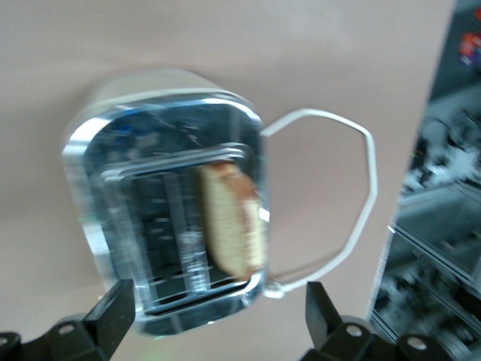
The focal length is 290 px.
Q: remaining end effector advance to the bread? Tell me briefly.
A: About 2.9in along the axis.
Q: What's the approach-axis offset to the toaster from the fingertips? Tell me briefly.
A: 3.4in along the approach axis.
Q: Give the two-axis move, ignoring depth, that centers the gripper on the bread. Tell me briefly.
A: That's 0.1in right and 0.7in up.
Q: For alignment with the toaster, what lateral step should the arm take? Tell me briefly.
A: I'd say 2.6in left.
